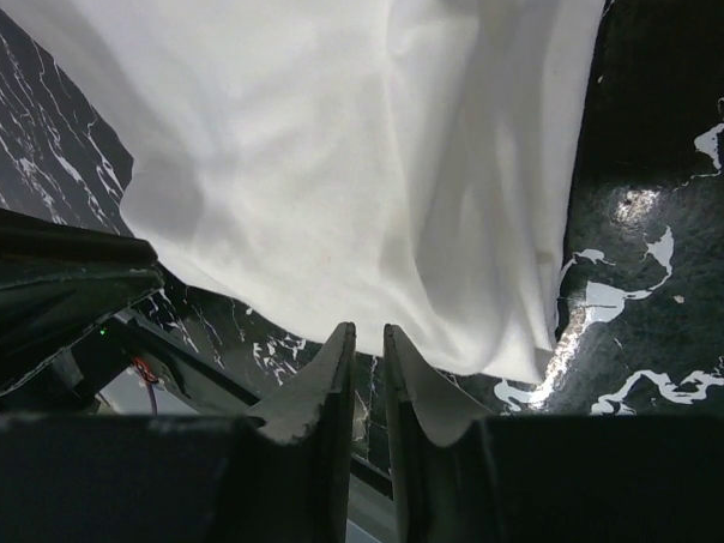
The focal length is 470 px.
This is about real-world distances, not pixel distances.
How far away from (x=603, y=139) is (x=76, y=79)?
0.212 m

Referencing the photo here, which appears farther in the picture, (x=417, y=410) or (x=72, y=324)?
(x=72, y=324)

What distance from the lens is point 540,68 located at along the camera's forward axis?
0.402ft

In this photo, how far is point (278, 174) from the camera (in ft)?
0.559

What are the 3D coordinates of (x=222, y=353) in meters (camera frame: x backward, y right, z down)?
(-0.411, -0.121, 0.071)

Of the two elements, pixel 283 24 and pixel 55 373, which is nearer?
pixel 283 24

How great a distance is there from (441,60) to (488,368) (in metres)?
0.108

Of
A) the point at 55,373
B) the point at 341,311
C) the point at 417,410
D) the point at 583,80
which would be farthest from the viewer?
the point at 55,373

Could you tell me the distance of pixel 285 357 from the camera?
33.9 cm

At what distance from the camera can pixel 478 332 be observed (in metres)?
0.156

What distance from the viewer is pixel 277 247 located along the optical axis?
7.58 inches

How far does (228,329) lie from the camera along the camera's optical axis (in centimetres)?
36.8

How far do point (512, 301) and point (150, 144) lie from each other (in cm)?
17.2

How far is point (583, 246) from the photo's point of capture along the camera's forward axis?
0.151m

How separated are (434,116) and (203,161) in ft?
0.396

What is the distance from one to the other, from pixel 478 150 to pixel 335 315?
0.094m

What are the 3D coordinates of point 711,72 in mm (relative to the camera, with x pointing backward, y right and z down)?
(-105, 80, -46)

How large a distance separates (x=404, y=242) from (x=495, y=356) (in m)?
0.052

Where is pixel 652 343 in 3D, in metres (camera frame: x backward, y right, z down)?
(-0.157, 0.100, 0.025)

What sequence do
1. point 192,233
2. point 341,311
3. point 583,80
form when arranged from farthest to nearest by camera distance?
point 192,233, point 341,311, point 583,80

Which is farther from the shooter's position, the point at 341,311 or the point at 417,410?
the point at 341,311

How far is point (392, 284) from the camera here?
16.3 centimetres

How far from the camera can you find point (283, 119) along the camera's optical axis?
156mm
